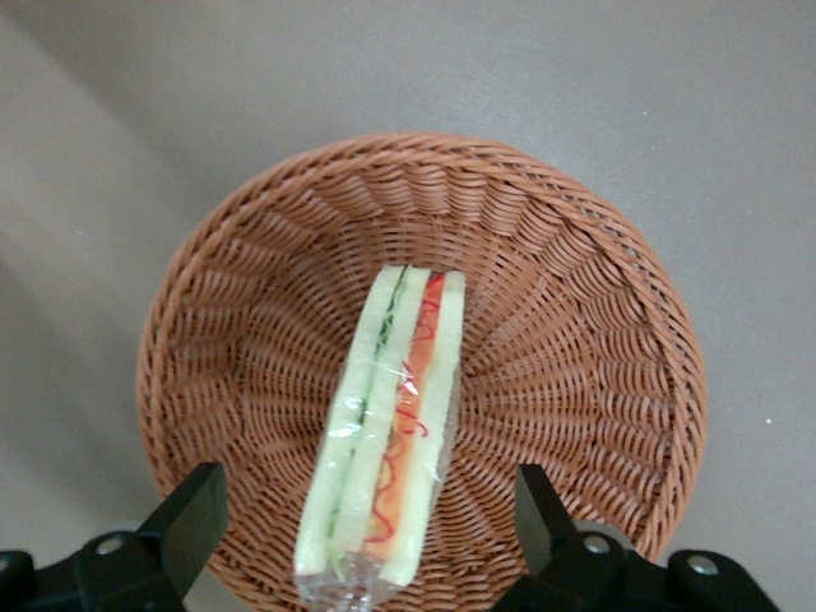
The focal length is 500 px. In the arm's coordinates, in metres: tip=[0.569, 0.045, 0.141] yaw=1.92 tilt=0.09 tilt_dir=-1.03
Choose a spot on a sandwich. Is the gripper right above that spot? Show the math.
Sandwich: at (383, 434)
Where the gripper would land: (392, 413)
Offset right in the picture: about -0.003 m
Offset up in the picture: about -0.008 m
Picture right, in the arm's axes = (cos(yaw), sin(yaw)) = (cos(1.92), sin(1.92)) = (-0.342, 0.940)
Picture up, in the arm's axes = (-sin(yaw), cos(yaw)) = (-0.940, -0.342)
Move = offset right * picture right + offset up * picture up = -0.003 * (-0.342, 0.940) + (-0.008) * (-0.940, -0.342) = (0.009, 0.000) m
Goal = tip + move = (0.569, 0.045) + (0.009, 0.000) = (0.578, 0.045) m
Length of the move = sqrt(0.009^2 + 0.000^2) = 0.009 m
Lined up (within 0.02 m)? 0.009 < 0.02, so yes
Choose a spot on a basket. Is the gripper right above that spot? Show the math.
Basket: at (574, 332)
Where the gripper would land: (392, 413)
Offset right in the picture: about 0.095 m
Offset up in the picture: about 0.020 m
Picture right, in the arm's axes = (cos(yaw), sin(yaw)) = (cos(1.92), sin(1.92)) = (-0.342, 0.940)
Picture up, in the arm's axes = (-sin(yaw), cos(yaw)) = (-0.940, -0.342)
Move = offset right * picture right + offset up * picture up = 0.095 * (-0.342, 0.940) + 0.020 * (-0.940, -0.342) = (-0.051, 0.082) m
Goal = tip + move = (0.569, 0.045) + (-0.051, 0.082) = (0.518, 0.127) m
Length of the move = sqrt((-0.051)^2 + 0.082^2) = 0.097 m
Lined up (within 0.02 m)? 0.097 >= 0.02, so no
